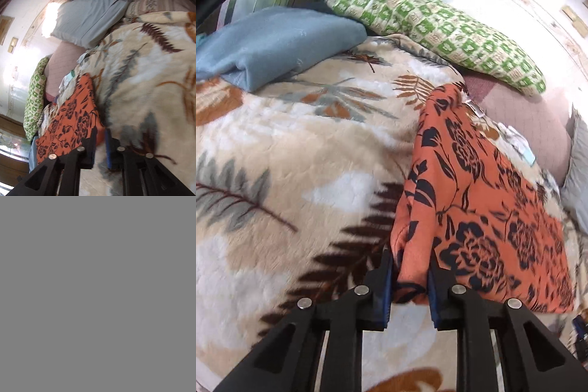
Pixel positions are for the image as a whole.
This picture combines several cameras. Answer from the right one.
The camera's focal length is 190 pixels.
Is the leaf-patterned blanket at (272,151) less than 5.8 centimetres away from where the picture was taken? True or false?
False
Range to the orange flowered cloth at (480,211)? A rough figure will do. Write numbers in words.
Seventeen centimetres
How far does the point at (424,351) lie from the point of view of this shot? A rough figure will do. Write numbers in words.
Eleven centimetres
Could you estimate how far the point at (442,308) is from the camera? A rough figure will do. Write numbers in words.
Six centimetres
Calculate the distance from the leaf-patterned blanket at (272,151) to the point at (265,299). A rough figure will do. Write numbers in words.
Twelve centimetres
